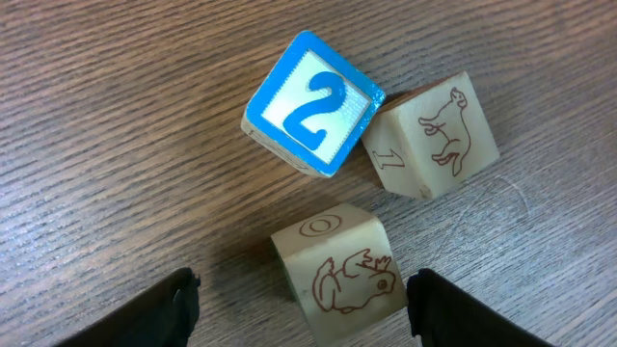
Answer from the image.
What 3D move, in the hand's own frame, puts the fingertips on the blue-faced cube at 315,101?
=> 3 millimetres right; 53 millimetres up; 13 millimetres forward
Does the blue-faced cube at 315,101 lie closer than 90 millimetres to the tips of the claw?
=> yes
